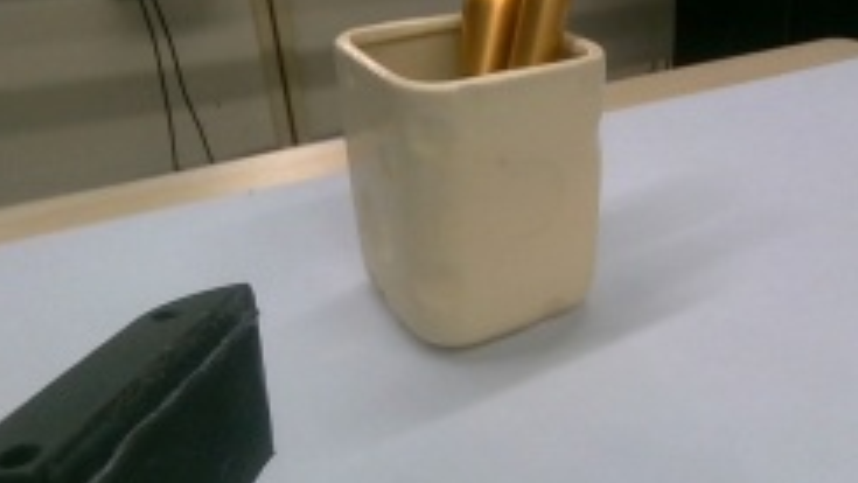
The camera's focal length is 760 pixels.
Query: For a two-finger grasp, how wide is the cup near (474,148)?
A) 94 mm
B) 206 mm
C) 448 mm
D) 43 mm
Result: A
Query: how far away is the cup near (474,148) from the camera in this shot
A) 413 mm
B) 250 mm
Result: B
